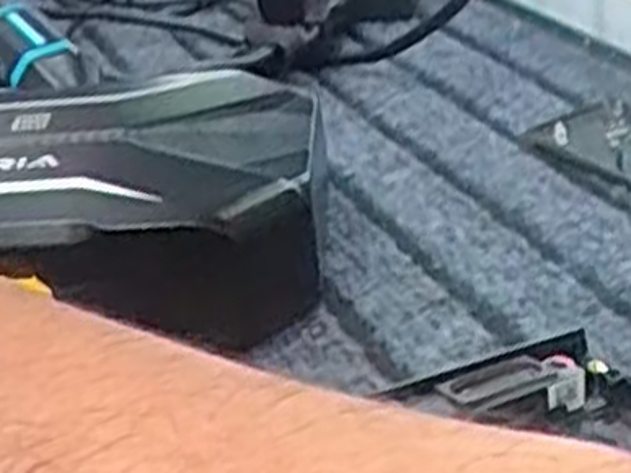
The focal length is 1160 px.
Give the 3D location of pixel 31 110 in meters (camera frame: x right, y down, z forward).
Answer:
(-0.094, -0.042, 0.377)

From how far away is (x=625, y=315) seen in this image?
0.337 meters

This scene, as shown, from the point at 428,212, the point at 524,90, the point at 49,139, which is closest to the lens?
the point at 49,139

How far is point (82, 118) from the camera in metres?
0.365

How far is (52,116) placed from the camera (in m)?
0.368

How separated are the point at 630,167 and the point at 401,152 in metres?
0.082

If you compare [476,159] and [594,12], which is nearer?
[476,159]

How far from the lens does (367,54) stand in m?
0.510

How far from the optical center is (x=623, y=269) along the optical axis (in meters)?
0.357

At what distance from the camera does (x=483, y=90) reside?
18.80 inches

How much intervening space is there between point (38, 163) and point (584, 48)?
0.260 meters

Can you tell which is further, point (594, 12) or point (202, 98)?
point (594, 12)

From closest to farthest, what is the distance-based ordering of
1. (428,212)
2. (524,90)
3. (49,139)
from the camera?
(49,139), (428,212), (524,90)

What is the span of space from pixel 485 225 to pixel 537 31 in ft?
0.554

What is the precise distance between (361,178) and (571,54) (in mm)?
132

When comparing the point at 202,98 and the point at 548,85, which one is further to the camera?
the point at 548,85

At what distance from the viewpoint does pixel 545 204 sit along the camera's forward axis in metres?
0.396

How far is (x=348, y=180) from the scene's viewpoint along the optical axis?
0.423 m

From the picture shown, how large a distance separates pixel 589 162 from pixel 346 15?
17.0cm

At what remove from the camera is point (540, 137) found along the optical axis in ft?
1.423

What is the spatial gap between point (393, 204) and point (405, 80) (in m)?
0.105

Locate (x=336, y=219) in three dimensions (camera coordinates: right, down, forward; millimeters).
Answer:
(7, -6, 406)

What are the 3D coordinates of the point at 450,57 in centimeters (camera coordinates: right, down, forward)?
(5.8, -7.7, 50.9)
